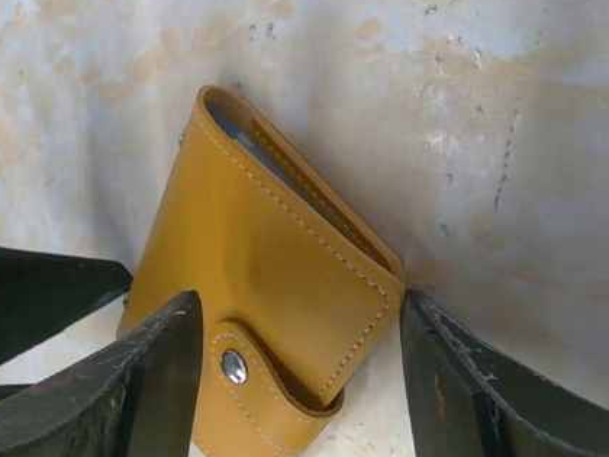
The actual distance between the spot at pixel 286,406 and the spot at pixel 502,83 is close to 9.4 cm.
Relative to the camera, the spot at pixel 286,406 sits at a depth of 16.0 cm.
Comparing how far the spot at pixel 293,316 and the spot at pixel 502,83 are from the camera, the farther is the spot at pixel 293,316.
